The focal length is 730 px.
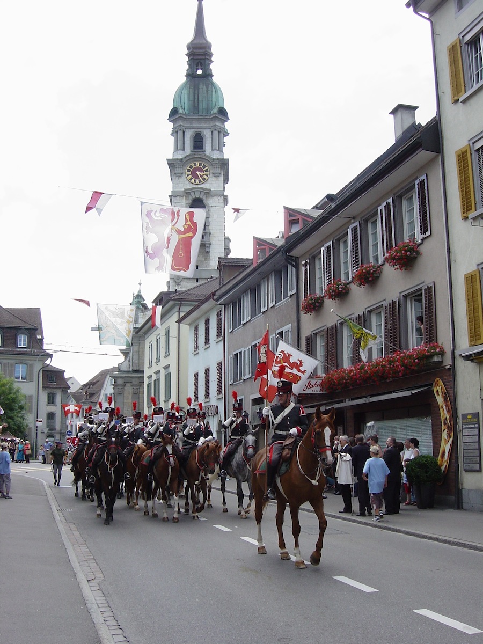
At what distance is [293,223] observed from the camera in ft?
103

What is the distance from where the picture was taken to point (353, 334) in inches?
836

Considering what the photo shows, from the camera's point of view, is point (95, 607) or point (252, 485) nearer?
point (95, 607)

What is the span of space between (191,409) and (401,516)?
5654mm

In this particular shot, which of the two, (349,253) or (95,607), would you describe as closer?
(95,607)

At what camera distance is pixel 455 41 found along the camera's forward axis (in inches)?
758

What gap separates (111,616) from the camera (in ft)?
23.0

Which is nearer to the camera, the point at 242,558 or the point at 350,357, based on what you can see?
the point at 242,558

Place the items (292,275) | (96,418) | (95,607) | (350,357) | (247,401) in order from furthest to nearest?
(247,401) → (292,275) → (350,357) → (96,418) → (95,607)

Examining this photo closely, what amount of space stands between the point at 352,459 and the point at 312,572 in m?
8.17

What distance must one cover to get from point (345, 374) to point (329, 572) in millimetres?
14179

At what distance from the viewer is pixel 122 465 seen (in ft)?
50.8

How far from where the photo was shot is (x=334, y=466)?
65.6 ft

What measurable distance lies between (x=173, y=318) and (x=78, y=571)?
46.4 metres

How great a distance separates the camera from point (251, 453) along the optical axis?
16656mm

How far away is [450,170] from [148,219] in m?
7.94

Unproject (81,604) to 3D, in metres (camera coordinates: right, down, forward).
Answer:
(-1.62, 2.86, 7.36)

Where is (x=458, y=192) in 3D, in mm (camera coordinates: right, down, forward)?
(5524, -3293, 18500)

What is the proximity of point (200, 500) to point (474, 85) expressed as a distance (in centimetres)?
1350

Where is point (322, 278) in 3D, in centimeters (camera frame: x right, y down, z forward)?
(310, -168, 2786)

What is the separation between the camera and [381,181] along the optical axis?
70.6ft

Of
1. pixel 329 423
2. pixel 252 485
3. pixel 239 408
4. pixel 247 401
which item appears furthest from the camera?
pixel 247 401

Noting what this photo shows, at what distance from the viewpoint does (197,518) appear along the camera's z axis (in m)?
15.7
